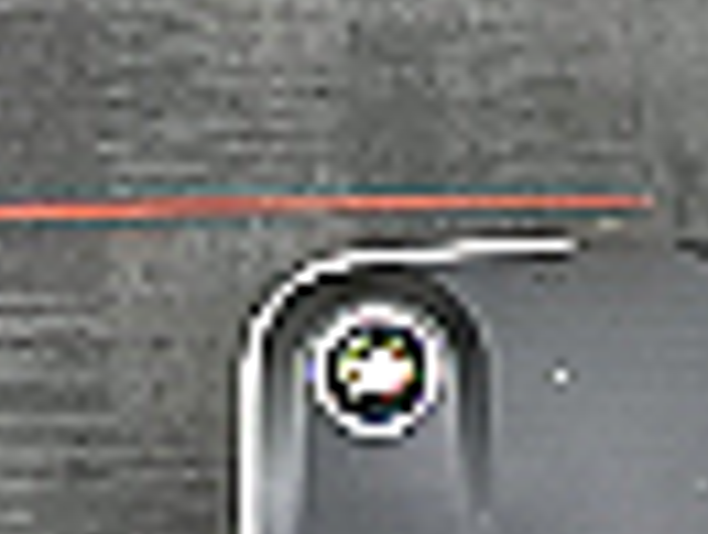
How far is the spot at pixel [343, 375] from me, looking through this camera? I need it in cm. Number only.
43.1

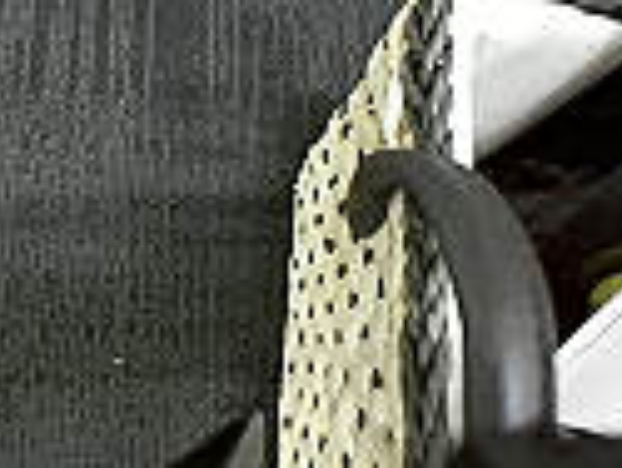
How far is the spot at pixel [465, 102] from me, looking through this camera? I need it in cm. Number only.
13.4

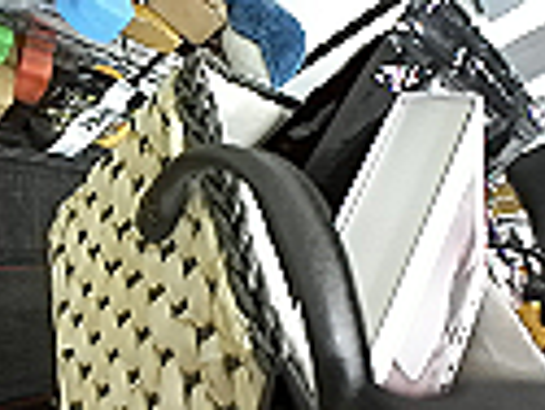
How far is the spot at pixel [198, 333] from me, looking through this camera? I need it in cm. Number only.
15.2

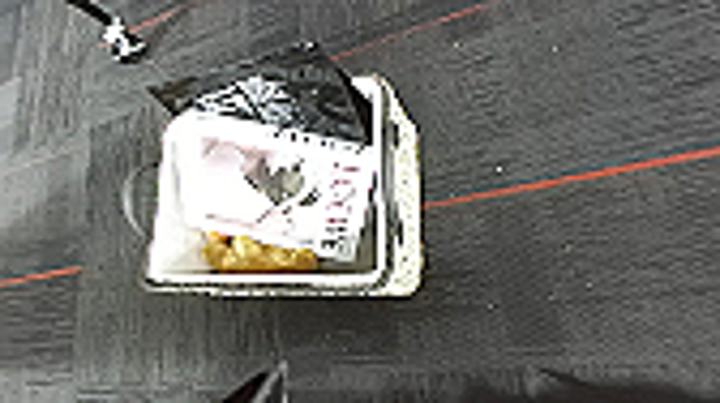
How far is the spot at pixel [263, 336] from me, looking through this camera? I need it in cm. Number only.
65.9

